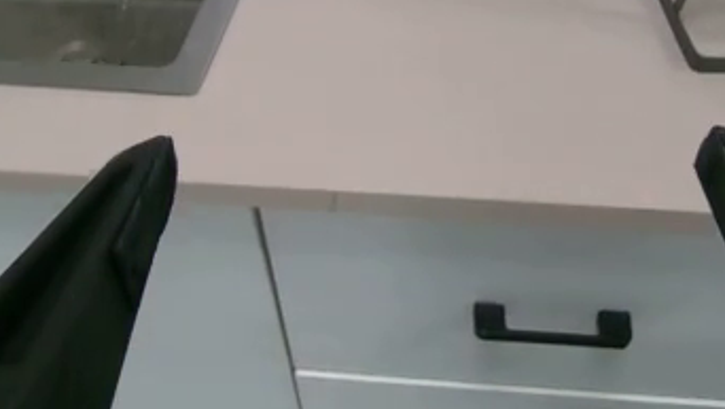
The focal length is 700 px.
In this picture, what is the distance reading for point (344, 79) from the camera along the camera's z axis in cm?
41.3

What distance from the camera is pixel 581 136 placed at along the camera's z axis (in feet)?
1.24

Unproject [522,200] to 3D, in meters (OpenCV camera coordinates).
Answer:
(0.081, -0.002, 0.348)

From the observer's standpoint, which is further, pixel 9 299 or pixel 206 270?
pixel 206 270

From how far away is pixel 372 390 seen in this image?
53.0cm

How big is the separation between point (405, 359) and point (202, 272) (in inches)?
6.29

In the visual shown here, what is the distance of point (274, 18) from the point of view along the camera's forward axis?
0.46m

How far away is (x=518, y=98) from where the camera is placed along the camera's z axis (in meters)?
0.40

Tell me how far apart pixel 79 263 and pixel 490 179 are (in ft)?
0.93

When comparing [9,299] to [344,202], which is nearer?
[9,299]

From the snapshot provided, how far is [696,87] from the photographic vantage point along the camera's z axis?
40.6cm

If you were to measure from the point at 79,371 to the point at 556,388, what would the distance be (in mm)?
470

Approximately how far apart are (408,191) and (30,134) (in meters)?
0.21

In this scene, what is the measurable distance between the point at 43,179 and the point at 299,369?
0.24m

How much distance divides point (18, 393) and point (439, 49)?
382 millimetres

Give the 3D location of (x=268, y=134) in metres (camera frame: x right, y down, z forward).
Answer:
(-0.051, -0.038, 0.382)

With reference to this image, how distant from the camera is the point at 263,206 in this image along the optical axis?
1.197 feet

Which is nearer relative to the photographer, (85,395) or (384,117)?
(85,395)

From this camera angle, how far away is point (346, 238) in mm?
394

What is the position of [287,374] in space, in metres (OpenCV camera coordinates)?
(-0.057, 0.128, 0.527)

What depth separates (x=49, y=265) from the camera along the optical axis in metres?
0.10
